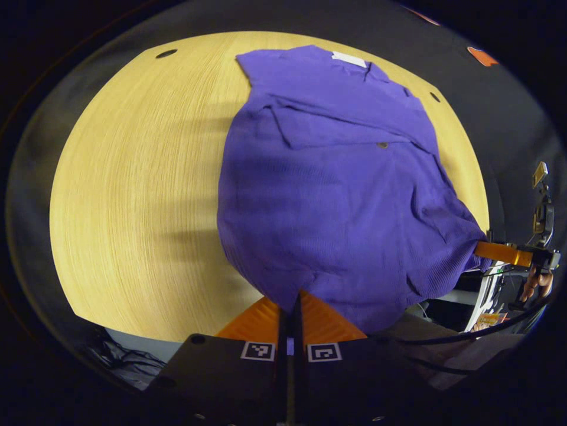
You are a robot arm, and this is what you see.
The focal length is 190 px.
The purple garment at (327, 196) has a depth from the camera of 22.5 centimeters.
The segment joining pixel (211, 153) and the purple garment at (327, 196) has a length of 15.5 centimeters.
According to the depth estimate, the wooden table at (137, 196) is 18.5 centimeters from the camera.
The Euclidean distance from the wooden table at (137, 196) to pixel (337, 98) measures 33.9 centimeters.
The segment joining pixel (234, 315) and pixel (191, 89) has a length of 37.6 centimeters.
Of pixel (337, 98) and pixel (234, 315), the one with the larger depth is pixel (337, 98).
